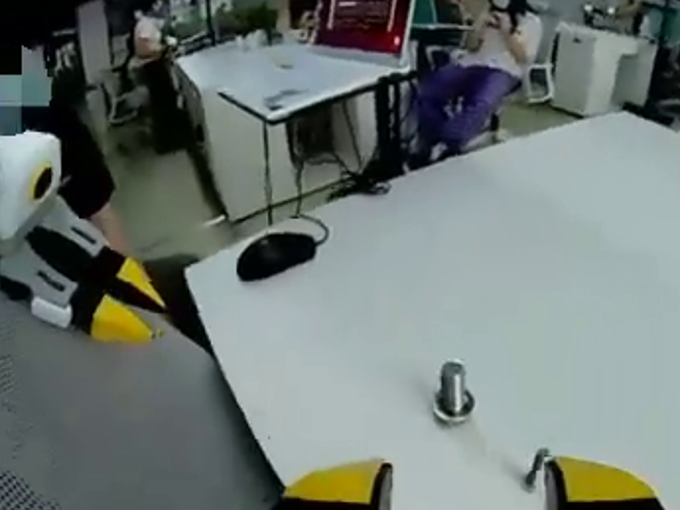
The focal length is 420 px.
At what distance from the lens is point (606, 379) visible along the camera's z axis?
32.8cm

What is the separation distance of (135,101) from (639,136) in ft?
16.22

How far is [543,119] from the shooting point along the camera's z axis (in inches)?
119.86

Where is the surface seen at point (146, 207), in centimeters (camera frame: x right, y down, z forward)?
(-145.6, -35.6, 285.2)

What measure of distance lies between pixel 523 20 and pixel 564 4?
289.0 centimetres

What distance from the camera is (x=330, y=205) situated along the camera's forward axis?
68.4 centimetres

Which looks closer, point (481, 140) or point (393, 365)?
point (393, 365)

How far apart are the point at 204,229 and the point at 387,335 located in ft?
7.11

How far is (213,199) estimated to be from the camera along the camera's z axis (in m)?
2.69

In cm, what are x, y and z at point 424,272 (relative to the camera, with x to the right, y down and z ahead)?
(10.4, 2.2, 50.6)

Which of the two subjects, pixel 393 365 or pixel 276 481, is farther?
pixel 393 365

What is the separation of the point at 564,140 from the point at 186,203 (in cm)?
250.6

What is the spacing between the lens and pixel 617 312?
392 mm

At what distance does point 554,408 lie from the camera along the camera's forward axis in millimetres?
319

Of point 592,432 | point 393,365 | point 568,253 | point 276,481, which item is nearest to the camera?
point 592,432

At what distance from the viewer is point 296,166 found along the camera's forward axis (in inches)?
93.00

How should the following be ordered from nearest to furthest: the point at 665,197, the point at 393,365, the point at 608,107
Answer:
the point at 393,365
the point at 665,197
the point at 608,107

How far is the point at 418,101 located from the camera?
2.40 meters

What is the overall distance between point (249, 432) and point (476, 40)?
2.63 meters

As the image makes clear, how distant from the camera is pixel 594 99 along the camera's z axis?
2967 millimetres

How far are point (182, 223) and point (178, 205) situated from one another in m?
0.29

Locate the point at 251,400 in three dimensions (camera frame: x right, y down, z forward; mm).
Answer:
(-95, 142, 396)

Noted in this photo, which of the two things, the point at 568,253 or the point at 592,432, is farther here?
the point at 568,253
